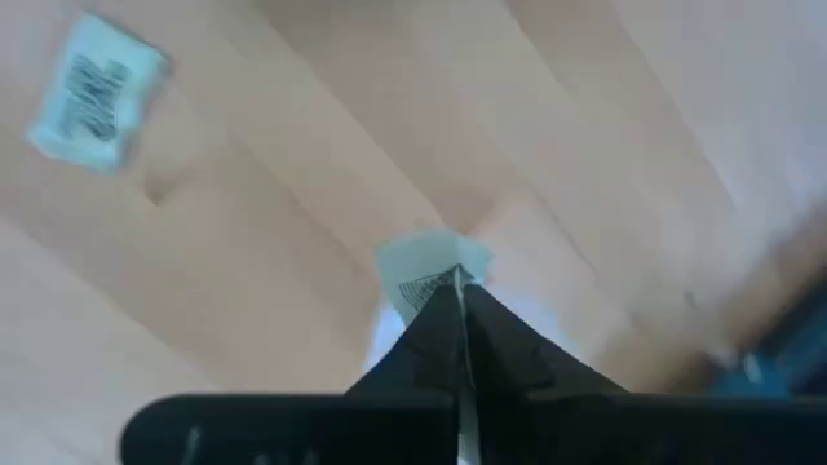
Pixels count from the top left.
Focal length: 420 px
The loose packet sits 17.5 centimeters from the camera.
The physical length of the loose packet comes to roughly 6.2 centimeters.
